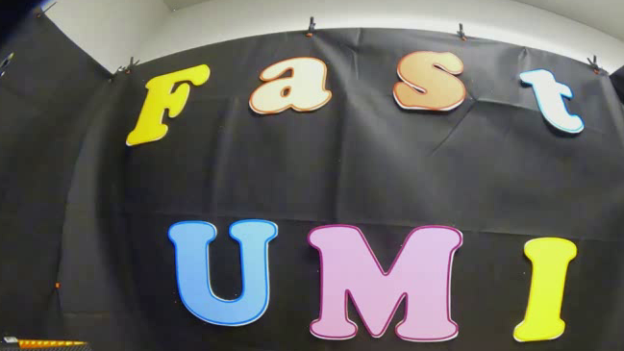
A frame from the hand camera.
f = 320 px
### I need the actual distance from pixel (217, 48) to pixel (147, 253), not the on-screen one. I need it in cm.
around 76.3 centimetres

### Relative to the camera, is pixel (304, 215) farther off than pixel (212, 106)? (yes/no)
no

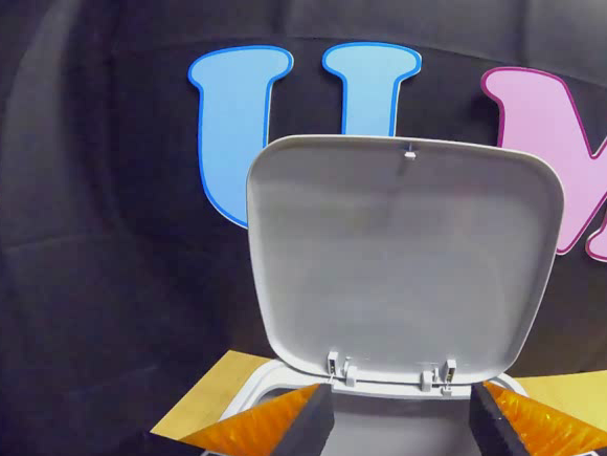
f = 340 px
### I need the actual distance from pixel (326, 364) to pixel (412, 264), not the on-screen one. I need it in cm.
around 11.9 centimetres

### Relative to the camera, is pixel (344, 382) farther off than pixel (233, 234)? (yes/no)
no

